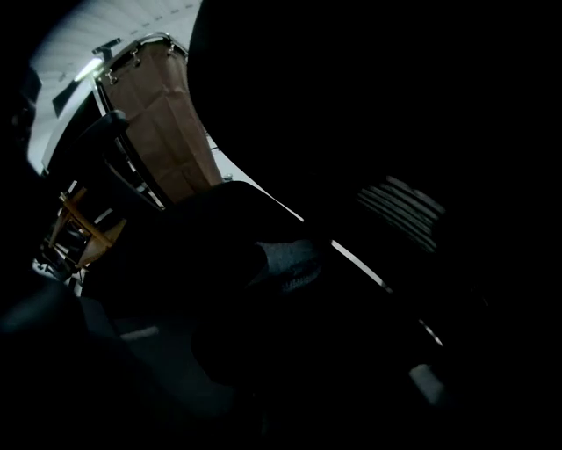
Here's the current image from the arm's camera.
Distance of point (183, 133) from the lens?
41.2 centimeters.
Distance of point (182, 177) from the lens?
54.1 centimeters.
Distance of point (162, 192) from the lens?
52.8 centimeters.
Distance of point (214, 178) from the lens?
69.4 centimeters.
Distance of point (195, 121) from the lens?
47.0 centimeters.
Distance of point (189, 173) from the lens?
54.1 centimeters.
